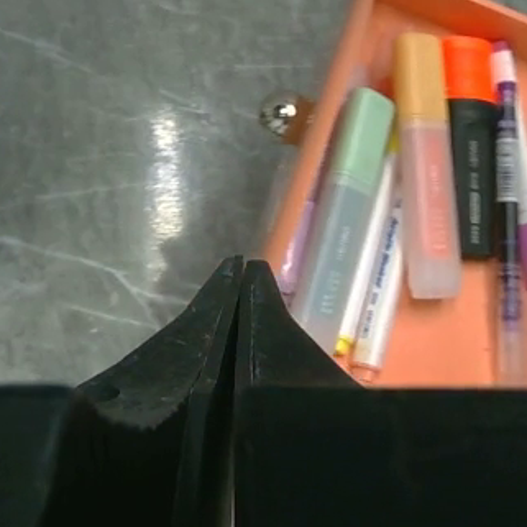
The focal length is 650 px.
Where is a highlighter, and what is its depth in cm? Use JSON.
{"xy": [427, 184], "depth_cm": 27.4}
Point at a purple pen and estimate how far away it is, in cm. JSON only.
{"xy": [511, 353], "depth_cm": 27.9}
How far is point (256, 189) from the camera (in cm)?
46.4
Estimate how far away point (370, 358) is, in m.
0.27
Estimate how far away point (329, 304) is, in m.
0.26
